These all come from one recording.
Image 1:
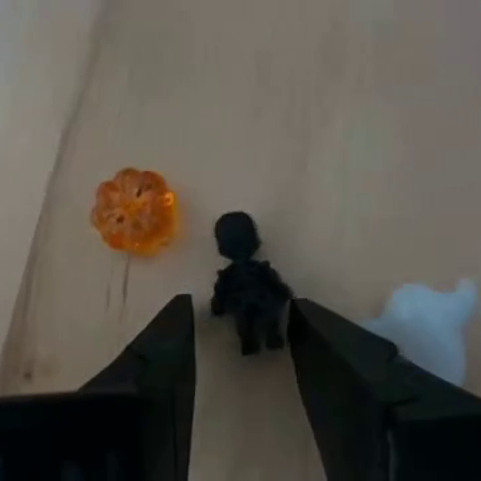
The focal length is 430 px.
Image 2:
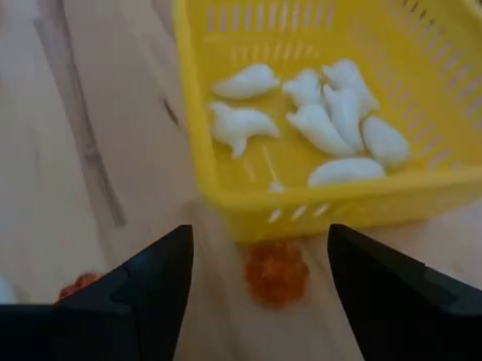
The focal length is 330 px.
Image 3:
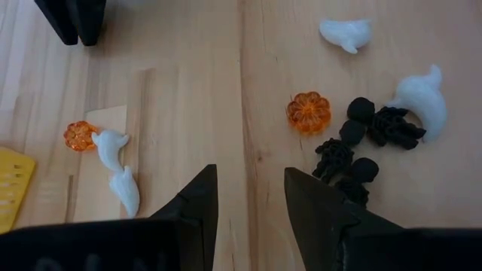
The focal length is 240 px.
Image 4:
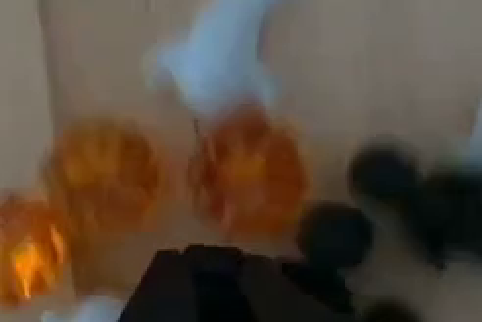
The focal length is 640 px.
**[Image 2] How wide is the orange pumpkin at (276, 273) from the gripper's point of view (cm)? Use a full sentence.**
Measured across, the orange pumpkin at (276, 273) comes to 2.3cm.

